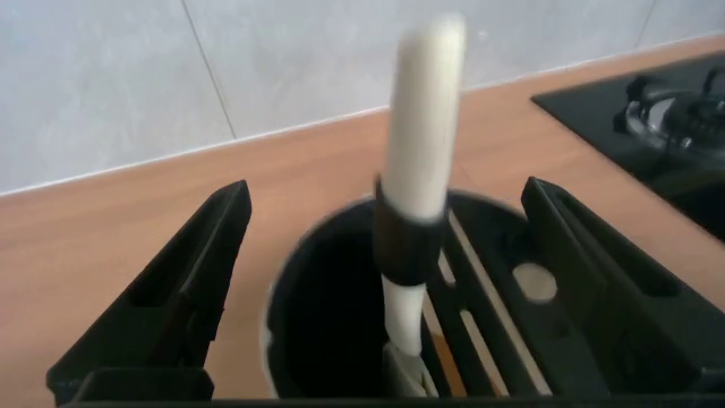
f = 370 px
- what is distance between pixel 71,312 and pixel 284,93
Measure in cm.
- Approximately 42.2 centimetres.
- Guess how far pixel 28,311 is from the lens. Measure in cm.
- Approximately 38.5 centimetres.
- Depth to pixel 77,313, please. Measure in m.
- Approximately 0.381 metres.
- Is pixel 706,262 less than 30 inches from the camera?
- Yes.
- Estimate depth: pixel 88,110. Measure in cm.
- Approximately 54.1 centimetres.
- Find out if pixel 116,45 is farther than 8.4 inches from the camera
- Yes.
